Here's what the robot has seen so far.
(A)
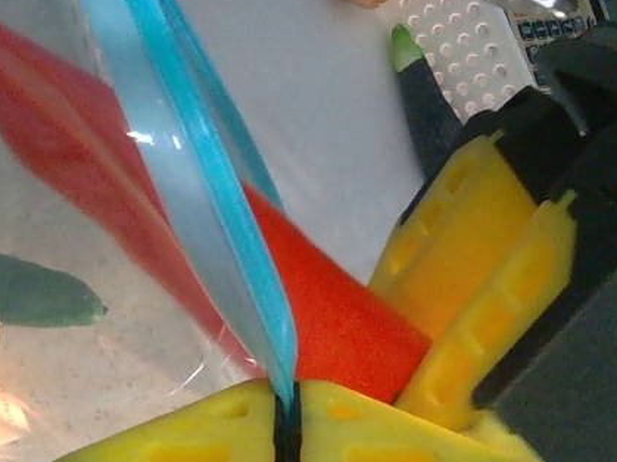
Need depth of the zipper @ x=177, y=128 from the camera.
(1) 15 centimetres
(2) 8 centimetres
2

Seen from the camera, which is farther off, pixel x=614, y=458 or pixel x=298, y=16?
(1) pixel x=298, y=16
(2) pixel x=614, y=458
1

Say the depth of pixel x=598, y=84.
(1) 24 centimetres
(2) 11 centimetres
2

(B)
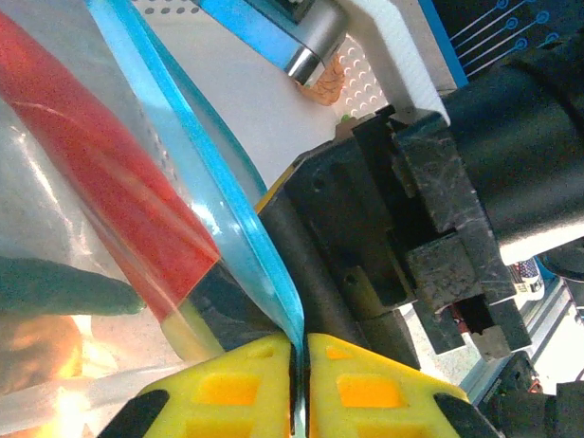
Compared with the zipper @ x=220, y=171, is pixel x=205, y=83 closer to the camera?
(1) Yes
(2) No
2

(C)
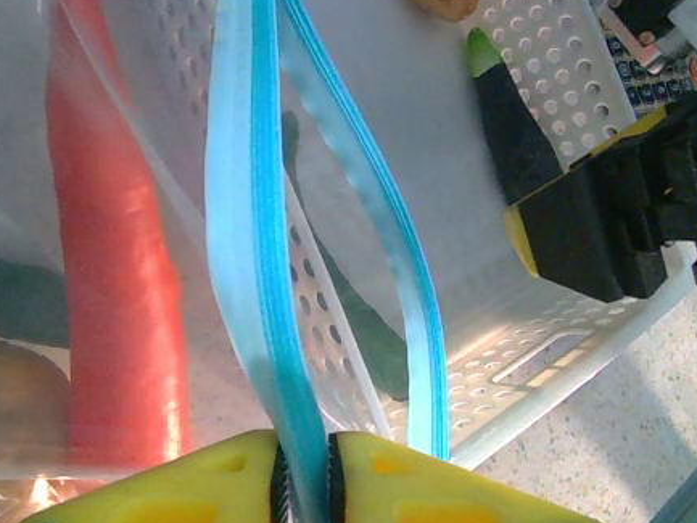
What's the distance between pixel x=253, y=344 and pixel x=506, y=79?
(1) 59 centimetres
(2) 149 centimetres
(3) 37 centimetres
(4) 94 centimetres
3

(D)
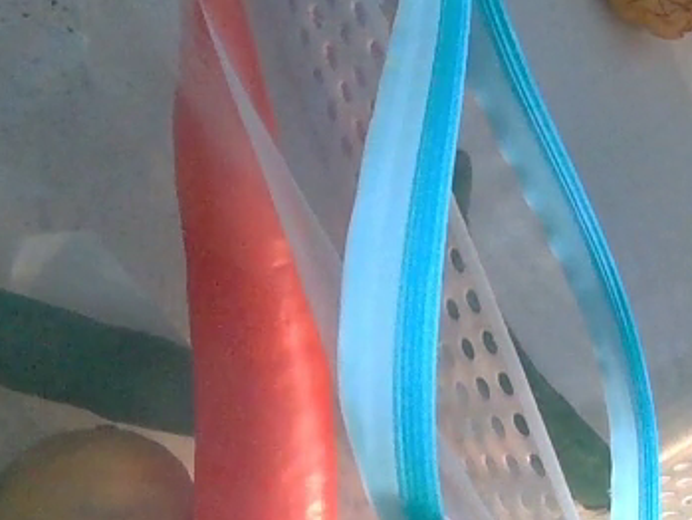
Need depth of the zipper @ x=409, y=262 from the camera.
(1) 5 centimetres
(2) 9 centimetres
2

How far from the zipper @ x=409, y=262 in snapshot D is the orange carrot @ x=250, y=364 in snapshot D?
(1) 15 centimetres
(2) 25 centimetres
1

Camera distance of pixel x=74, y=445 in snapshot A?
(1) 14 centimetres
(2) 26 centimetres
2

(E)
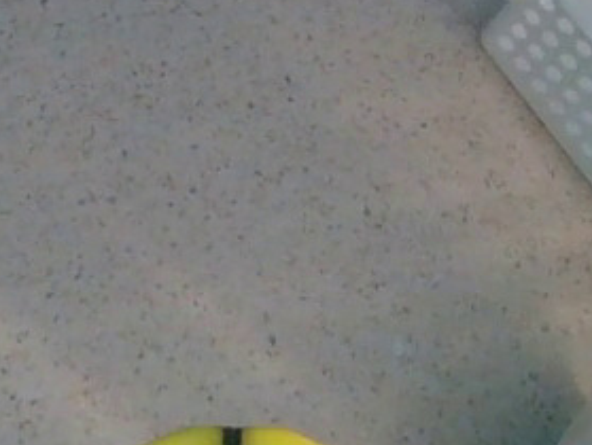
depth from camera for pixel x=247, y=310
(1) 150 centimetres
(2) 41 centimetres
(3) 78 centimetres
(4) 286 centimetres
2

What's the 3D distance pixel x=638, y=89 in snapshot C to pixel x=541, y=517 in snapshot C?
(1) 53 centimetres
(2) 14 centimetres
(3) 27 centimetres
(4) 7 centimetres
1

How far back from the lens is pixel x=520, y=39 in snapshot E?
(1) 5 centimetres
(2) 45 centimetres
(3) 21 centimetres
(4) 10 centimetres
2

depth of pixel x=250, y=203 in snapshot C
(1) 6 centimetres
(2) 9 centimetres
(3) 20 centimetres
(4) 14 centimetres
2

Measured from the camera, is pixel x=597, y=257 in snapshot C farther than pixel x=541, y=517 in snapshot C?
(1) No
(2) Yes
2

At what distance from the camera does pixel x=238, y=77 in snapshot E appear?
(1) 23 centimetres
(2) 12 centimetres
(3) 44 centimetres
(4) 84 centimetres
3

